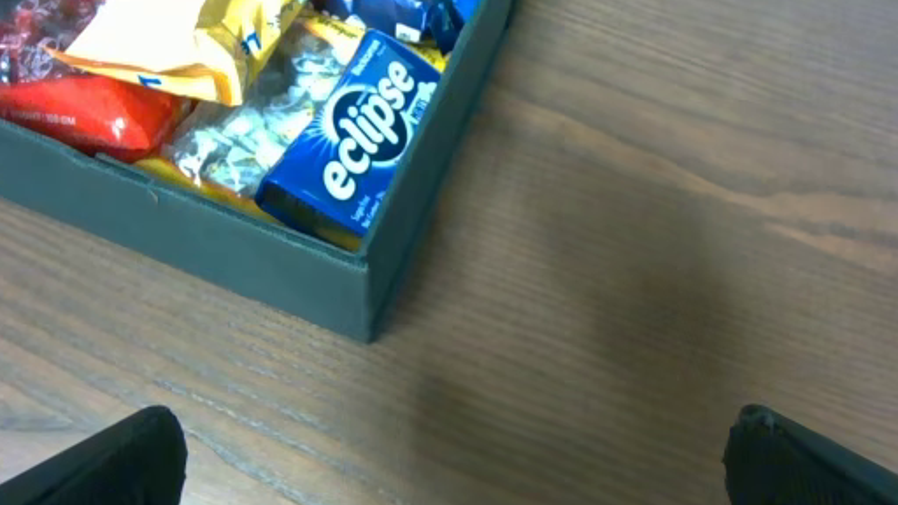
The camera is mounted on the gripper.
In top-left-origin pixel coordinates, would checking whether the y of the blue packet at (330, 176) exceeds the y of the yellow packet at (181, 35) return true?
Yes
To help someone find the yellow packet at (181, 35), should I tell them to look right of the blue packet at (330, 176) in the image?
No
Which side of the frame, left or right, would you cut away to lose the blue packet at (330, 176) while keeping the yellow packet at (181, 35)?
Right
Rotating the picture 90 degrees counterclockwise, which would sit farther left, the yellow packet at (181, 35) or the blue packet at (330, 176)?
The yellow packet
